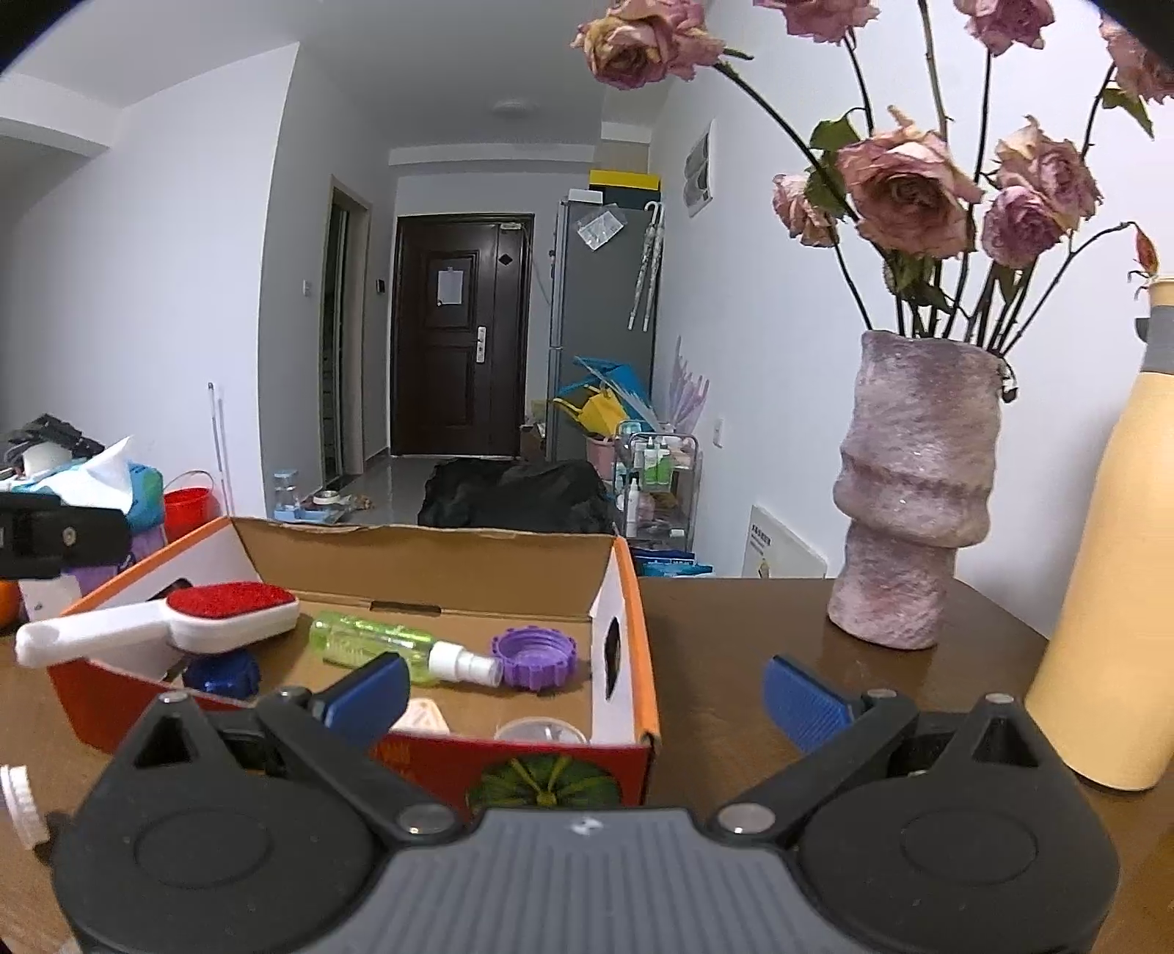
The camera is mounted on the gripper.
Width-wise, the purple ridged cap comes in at 4.7 centimeters.
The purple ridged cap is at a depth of 33.0 centimeters.
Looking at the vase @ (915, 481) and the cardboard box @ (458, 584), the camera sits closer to the vase.
